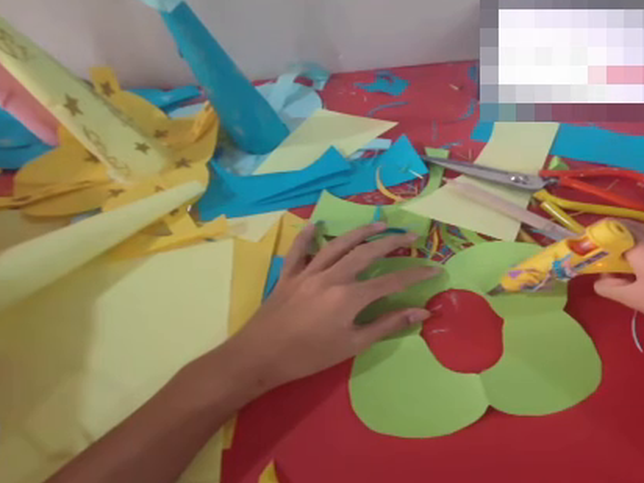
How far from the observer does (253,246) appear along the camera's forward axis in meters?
0.446

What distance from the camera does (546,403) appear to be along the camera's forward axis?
1.018ft

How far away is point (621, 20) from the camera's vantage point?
444 millimetres

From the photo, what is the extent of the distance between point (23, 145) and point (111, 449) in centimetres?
43.0

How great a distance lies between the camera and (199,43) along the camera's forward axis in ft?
1.366

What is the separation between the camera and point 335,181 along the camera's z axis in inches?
18.74

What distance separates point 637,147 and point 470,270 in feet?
0.801

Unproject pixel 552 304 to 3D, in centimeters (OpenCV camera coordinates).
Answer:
(17.4, 6.3, 34.9)

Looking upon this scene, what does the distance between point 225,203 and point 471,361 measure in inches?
11.28

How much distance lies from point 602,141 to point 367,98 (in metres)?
0.254

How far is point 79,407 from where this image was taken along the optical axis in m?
0.398

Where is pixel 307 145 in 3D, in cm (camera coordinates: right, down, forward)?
(-1.2, -12.4, 50.4)

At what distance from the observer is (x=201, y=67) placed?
0.431m

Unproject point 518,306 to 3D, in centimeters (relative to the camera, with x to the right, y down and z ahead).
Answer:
(14.9, 6.6, 35.5)

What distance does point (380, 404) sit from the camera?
34.1 cm

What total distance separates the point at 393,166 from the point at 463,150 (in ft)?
0.246

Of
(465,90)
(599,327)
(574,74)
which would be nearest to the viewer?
(599,327)

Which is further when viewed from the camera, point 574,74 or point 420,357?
point 574,74

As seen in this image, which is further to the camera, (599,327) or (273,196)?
(273,196)

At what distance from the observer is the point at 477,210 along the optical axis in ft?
1.338

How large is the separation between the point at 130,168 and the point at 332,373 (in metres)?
0.312

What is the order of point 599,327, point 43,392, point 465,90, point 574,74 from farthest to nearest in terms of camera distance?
point 465,90 → point 574,74 → point 43,392 → point 599,327

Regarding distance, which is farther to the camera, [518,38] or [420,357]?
[518,38]
